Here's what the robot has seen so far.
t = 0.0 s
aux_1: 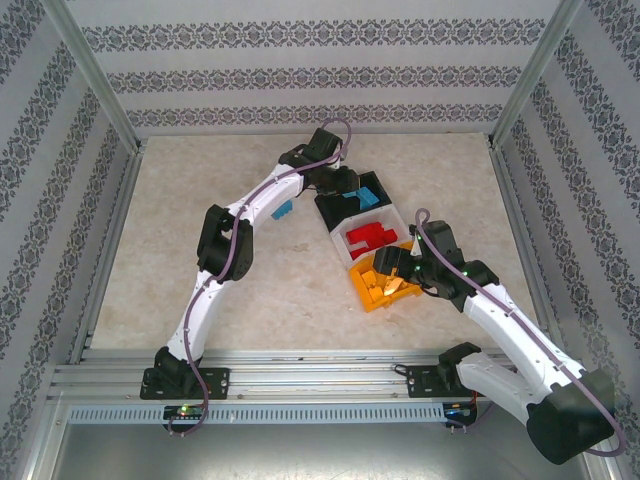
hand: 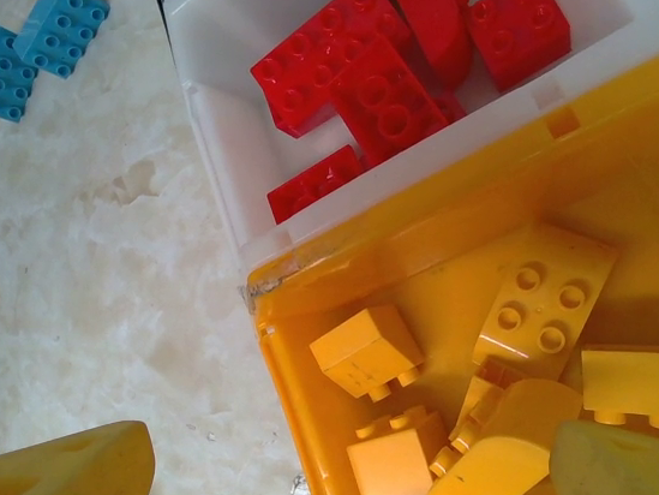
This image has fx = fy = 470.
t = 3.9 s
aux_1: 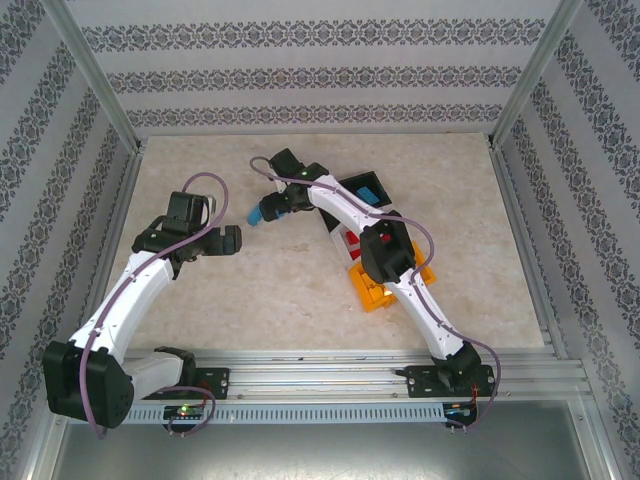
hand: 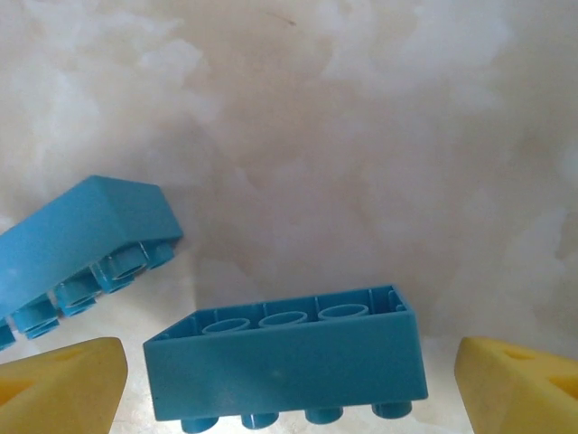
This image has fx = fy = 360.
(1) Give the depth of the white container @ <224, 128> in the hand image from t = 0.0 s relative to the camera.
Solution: 23.2 centimetres
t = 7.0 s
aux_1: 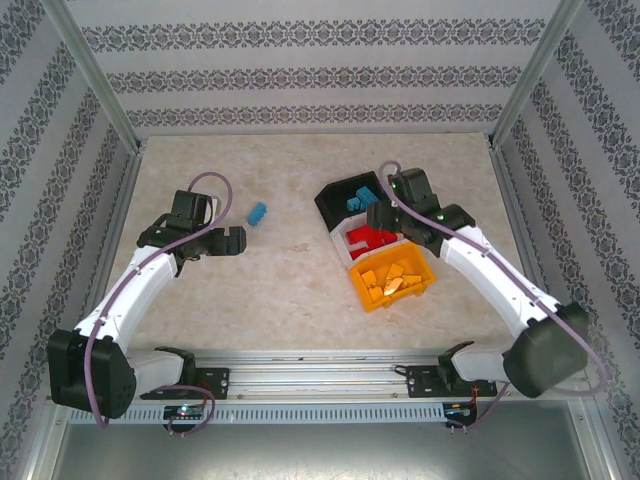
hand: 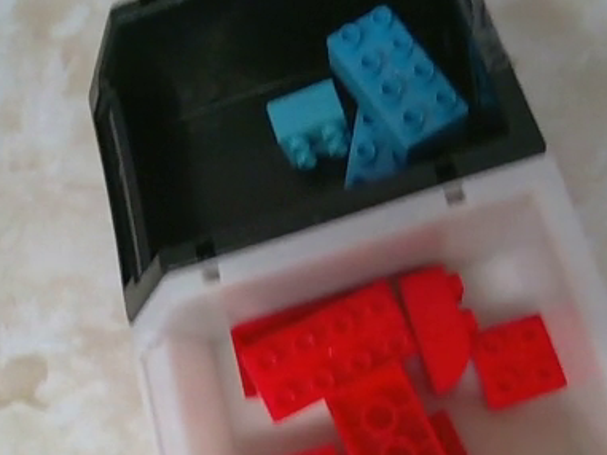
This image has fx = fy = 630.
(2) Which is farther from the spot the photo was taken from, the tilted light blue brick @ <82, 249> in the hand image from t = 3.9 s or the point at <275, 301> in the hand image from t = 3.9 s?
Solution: The point at <275, 301> in the hand image from t = 3.9 s
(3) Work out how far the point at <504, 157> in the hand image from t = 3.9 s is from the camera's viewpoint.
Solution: 10.0 centimetres
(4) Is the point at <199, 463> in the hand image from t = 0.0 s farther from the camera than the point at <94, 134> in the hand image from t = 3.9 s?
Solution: Yes
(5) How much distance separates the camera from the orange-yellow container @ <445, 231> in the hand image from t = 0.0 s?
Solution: 15.5 centimetres
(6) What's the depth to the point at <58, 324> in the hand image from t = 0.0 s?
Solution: 33.9 centimetres
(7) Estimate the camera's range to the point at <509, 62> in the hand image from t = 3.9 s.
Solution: 10.0 centimetres
